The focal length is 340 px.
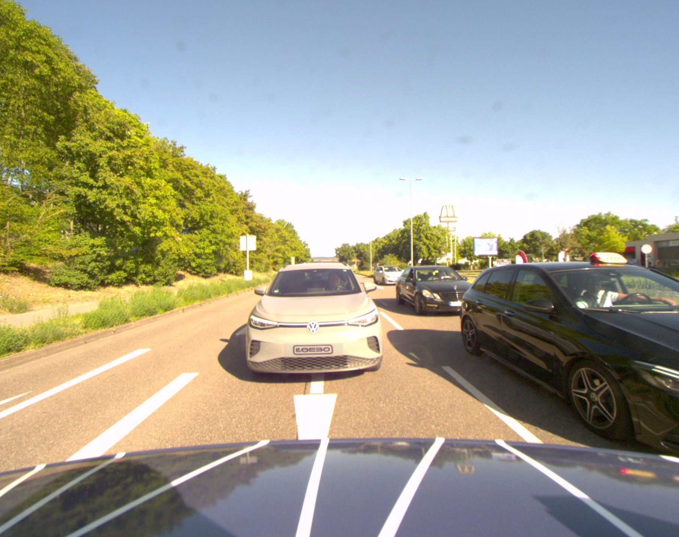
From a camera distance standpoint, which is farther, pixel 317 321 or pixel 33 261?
pixel 33 261

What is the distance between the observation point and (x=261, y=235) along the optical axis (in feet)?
163

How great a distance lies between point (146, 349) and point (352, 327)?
5375mm

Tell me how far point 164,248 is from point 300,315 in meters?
17.6

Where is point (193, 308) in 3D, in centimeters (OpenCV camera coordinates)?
(-594, 163, 1352)

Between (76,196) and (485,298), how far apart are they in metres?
15.5

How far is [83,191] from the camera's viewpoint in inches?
536

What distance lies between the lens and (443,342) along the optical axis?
7.27 m

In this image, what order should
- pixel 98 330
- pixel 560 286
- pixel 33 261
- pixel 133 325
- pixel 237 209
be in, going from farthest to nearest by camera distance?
1. pixel 237 209
2. pixel 33 261
3. pixel 133 325
4. pixel 98 330
5. pixel 560 286

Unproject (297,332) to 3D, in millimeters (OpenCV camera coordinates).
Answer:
(-532, 792, 4192)

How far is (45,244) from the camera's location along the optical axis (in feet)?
51.0

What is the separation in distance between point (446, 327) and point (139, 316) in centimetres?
864

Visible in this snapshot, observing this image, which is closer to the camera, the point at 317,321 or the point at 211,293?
the point at 317,321

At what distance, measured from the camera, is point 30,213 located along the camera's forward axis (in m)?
15.7

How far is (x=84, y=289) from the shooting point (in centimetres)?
1462

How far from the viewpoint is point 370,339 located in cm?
428

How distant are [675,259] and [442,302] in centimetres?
4890

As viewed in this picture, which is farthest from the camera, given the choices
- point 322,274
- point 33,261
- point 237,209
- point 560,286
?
point 237,209

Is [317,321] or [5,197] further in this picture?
[5,197]

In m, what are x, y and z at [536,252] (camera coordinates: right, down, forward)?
(37.42, -3.16, 66.63)

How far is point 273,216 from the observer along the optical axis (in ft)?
258

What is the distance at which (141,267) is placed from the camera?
706 inches

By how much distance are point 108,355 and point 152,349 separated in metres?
0.82
